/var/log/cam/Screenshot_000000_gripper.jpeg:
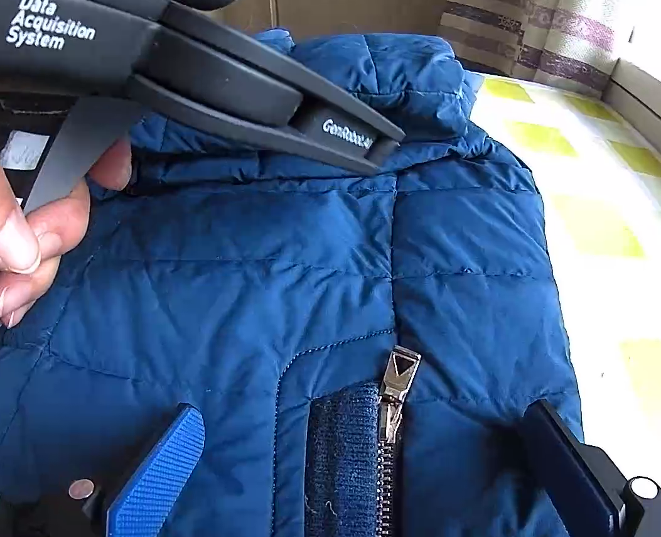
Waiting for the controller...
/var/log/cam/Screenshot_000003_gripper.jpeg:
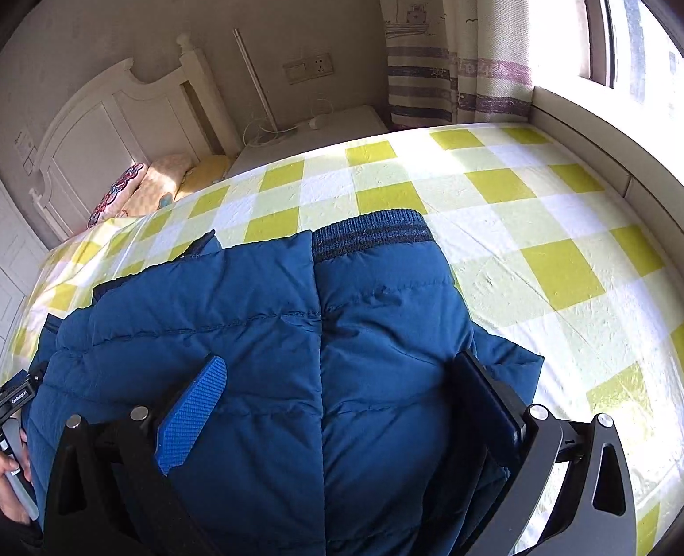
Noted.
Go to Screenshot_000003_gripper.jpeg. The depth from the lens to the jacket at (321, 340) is 11.3 centimetres.
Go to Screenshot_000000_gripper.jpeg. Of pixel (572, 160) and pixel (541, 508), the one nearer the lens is pixel (541, 508).
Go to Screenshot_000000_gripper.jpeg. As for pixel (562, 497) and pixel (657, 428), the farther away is pixel (657, 428).
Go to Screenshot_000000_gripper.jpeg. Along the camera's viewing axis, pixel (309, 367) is 12.1 centimetres out.
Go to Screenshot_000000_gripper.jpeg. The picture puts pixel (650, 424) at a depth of 10.8 centimetres.
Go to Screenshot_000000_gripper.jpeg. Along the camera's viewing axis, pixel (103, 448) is 9.7 centimetres out.
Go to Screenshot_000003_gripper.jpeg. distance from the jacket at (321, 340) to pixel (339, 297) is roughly 2.2 centimetres
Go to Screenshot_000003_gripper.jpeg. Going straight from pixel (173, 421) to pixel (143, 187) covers 105.3 centimetres.
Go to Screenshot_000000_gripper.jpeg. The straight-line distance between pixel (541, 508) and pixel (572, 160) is 26.2 centimetres.
